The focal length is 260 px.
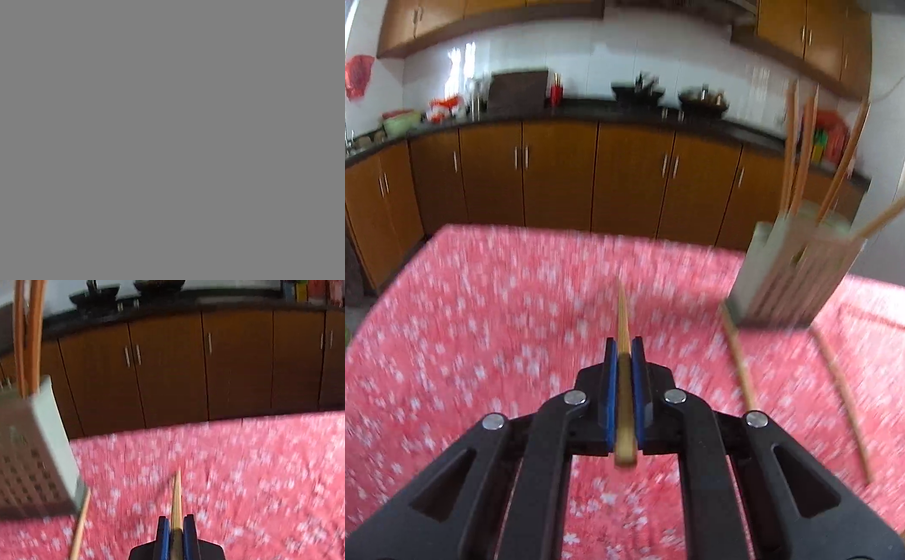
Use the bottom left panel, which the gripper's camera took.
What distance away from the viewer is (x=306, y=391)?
152.0 cm

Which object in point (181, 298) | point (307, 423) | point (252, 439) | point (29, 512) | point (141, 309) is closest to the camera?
point (29, 512)

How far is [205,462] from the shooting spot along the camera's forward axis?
322mm

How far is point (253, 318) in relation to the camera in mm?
1288

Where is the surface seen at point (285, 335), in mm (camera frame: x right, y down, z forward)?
(642, -508, 1344)

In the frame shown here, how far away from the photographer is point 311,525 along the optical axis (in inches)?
8.33

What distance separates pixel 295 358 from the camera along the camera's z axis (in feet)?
4.631

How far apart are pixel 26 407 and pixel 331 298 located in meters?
1.851

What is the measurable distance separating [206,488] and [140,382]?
1.153 m

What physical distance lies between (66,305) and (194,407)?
1.171m

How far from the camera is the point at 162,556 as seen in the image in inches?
3.25

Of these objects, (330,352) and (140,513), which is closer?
(140,513)

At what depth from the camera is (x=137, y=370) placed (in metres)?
1.348

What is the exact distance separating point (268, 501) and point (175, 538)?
18.1 centimetres

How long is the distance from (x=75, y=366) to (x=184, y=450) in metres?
1.125

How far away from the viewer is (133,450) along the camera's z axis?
35.9cm

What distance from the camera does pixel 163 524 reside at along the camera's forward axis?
0.344 feet

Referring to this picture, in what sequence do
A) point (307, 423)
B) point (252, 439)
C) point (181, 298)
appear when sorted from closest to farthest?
point (252, 439), point (307, 423), point (181, 298)

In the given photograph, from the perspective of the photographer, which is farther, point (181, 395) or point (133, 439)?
point (181, 395)

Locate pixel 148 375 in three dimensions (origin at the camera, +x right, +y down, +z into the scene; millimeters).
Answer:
(-124, -237, 1368)

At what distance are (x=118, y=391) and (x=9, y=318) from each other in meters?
1.091

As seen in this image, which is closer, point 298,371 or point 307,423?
point 307,423

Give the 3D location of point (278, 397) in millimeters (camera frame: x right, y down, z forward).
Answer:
(653, -157, 1520)
